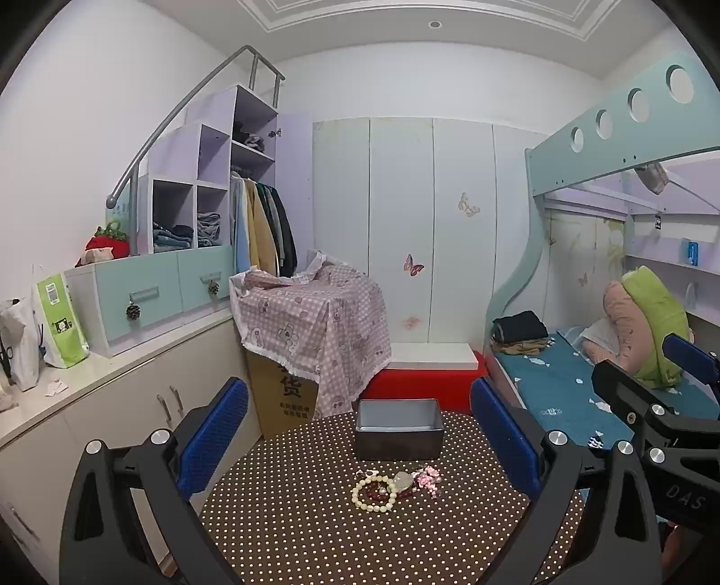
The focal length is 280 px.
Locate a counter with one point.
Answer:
[113,374]

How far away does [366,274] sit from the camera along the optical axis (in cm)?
177.3

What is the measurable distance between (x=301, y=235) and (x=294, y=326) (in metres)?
0.83

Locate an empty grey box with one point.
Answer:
[398,429]

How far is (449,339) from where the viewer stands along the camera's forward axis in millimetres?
1772

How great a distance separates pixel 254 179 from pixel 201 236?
0.78 metres

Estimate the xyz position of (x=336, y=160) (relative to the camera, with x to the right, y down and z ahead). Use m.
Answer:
(-0.157, -0.915, 1.640)

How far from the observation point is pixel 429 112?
1478 millimetres

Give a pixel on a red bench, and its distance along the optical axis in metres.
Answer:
(423,383), 1.469 metres

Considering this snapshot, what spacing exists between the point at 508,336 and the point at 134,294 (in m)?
1.74

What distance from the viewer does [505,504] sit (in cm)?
28.1

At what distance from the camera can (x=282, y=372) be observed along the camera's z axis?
3.854 ft

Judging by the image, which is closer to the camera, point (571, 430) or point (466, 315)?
point (571, 430)

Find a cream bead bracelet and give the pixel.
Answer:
[375, 494]

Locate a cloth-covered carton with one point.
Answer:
[311, 324]

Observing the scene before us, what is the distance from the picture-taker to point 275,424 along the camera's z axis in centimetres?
126.2

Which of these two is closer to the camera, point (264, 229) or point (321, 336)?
point (321, 336)

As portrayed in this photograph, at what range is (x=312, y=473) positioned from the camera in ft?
1.26

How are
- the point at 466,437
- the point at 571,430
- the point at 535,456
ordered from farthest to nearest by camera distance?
the point at 571,430 → the point at 466,437 → the point at 535,456

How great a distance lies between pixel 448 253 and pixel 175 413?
5.366 ft

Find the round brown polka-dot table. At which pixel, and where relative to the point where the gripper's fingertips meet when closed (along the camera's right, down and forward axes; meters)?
(315, 531), offset (-0.059, 0.268, 0.140)

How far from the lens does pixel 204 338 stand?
0.94 meters

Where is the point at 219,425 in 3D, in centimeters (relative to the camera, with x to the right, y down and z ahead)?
(-4.9, 4.3, 8.1)
